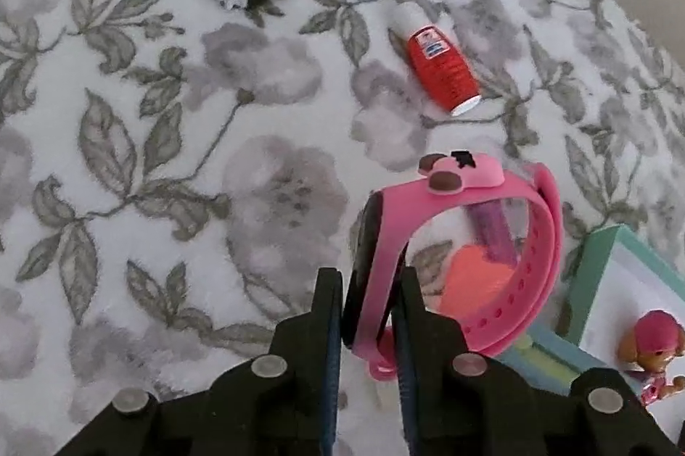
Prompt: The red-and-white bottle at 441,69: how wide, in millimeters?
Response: Roughly 29 millimeters.

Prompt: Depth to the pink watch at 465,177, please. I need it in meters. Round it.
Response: 0.09 meters from the camera.

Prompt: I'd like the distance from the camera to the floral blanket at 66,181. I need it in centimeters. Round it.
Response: Around 18 centimeters.

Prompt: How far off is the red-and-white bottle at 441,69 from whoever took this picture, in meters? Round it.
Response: It's about 0.25 meters away.

